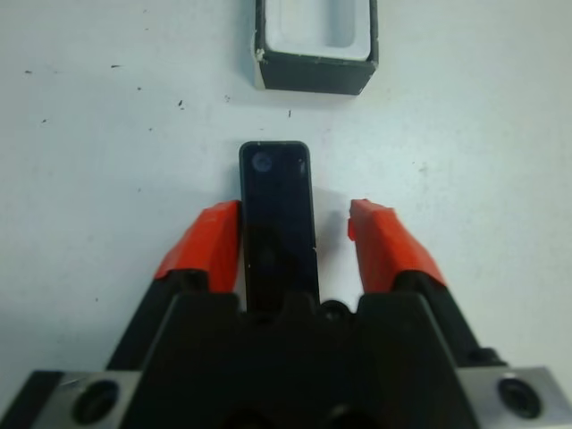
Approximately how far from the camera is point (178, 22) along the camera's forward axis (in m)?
0.11

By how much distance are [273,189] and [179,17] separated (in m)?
0.09

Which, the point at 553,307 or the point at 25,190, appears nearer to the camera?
the point at 25,190

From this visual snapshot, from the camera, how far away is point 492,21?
0.446 feet

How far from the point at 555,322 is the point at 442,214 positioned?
0.280ft

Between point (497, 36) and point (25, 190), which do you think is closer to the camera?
point (25, 190)

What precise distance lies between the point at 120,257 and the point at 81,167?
1.49 inches

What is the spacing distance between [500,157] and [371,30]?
90 mm

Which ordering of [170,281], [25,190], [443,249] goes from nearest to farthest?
[170,281]
[25,190]
[443,249]

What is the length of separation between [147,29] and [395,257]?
0.13m

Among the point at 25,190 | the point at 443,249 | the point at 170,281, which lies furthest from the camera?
the point at 443,249

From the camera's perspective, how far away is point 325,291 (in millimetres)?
115

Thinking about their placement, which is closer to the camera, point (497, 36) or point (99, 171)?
point (99, 171)

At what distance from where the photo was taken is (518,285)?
13.2cm

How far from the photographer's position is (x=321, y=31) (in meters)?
0.12

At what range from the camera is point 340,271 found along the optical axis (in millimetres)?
117

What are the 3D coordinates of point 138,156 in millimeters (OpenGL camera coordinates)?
(-62, 30, -106)

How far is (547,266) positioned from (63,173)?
22.6 centimetres

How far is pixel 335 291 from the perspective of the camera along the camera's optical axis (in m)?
0.12

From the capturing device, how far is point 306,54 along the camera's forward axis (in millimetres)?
96

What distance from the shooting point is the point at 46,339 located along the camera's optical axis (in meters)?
0.10

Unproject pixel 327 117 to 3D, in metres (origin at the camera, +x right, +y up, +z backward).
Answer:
(0.015, 0.051, -0.119)

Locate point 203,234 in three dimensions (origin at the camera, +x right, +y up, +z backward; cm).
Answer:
(-2.8, -0.1, -8.1)
